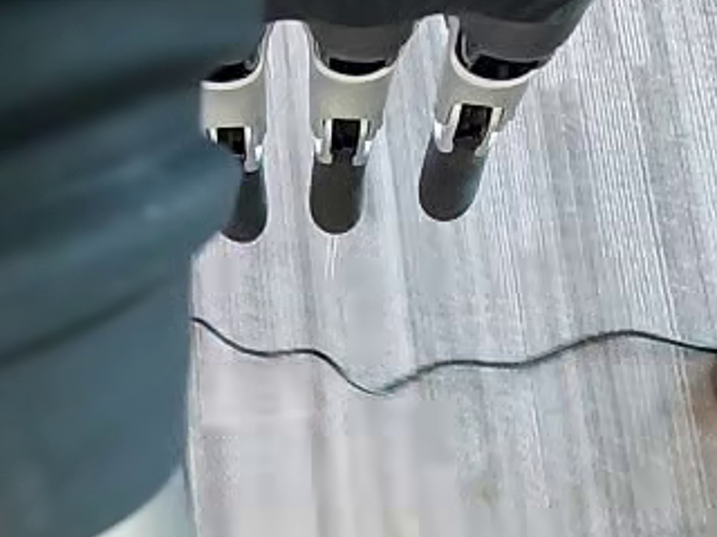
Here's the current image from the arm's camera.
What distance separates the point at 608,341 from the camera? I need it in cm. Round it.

58

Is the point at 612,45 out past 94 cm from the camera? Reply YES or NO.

NO

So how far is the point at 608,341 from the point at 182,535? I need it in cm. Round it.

55

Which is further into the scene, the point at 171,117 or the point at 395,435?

point at 395,435

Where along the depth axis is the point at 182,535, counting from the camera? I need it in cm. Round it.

7

